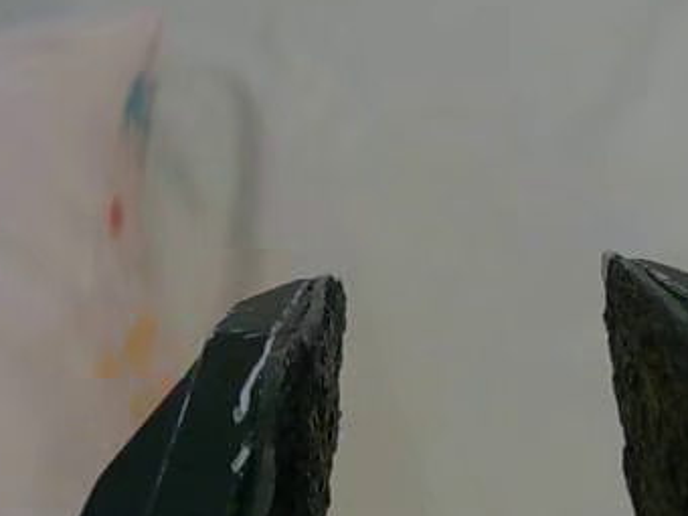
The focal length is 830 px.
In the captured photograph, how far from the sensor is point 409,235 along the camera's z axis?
1.372ft

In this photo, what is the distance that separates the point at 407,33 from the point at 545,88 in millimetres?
96

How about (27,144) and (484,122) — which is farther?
(484,122)

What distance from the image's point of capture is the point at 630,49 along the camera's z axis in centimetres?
47.3

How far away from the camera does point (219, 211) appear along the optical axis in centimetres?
44.1

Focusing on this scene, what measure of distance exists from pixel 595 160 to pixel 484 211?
6.8 centimetres

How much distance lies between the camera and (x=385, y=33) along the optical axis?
1.670ft

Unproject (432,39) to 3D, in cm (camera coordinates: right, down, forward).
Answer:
(5.4, -13.4, 50.0)

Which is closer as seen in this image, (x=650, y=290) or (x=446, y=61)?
(x=650, y=290)

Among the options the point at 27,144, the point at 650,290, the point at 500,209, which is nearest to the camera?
the point at 650,290

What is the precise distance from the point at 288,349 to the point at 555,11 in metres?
0.472

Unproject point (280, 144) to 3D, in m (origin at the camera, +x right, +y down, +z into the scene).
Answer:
(-0.035, -0.063, 0.464)

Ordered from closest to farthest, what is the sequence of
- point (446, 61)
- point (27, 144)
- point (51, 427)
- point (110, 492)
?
point (110, 492), point (51, 427), point (27, 144), point (446, 61)

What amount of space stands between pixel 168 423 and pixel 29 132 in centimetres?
29.9

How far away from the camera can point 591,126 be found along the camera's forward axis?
0.443 meters

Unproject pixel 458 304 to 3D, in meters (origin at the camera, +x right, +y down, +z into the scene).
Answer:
(0.054, 0.022, 0.391)

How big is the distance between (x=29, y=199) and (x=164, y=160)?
0.150 metres

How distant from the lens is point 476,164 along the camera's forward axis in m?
0.439

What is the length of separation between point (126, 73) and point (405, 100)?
0.520ft

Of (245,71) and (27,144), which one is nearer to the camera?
(27,144)

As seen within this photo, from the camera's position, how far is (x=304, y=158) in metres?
0.456

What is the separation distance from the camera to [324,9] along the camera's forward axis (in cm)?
52.9

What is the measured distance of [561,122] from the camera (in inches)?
17.64
